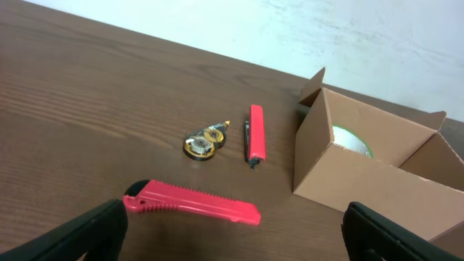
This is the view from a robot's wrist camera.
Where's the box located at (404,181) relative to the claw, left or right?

Right

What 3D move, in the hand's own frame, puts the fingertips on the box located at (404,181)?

Right 180 mm / down 83 mm / forward 127 mm

